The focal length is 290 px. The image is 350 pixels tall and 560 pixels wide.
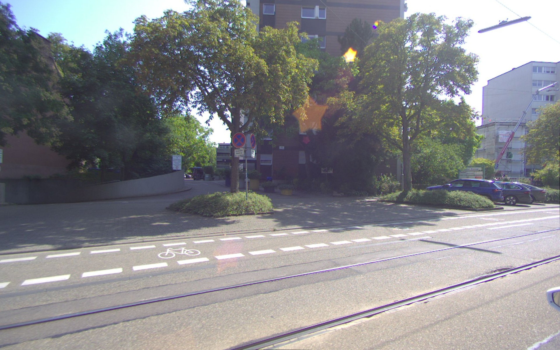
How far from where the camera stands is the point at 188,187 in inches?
1002

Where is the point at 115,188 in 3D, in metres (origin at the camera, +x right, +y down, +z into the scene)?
(-12.01, 0.79, 20.63)

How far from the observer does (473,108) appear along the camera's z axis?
16.6 meters

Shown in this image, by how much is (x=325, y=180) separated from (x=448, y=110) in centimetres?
992

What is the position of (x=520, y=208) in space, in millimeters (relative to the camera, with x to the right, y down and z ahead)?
(13400, 1675, 16117)

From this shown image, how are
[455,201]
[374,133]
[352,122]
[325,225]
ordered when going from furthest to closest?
1. [374,133]
2. [352,122]
3. [455,201]
4. [325,225]

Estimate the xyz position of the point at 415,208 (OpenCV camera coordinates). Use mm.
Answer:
(6704, 1501, 14435)

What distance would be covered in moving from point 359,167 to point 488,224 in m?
12.9

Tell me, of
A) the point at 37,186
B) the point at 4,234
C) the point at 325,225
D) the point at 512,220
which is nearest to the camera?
the point at 4,234

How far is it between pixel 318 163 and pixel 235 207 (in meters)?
12.8

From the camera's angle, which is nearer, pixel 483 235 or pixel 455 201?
pixel 483 235

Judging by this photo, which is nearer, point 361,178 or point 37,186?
point 361,178

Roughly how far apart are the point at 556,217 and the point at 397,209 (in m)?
6.12

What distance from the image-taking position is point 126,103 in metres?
21.3

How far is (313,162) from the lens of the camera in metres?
22.9

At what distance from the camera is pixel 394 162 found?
28.8 m

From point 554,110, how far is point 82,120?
43892mm

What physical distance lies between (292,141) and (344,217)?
1811cm

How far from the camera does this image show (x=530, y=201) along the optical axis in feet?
68.0

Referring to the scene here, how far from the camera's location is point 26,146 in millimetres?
27753

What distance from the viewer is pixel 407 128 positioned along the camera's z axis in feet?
57.7

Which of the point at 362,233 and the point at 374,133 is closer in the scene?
the point at 362,233

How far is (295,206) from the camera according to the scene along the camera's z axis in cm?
1395
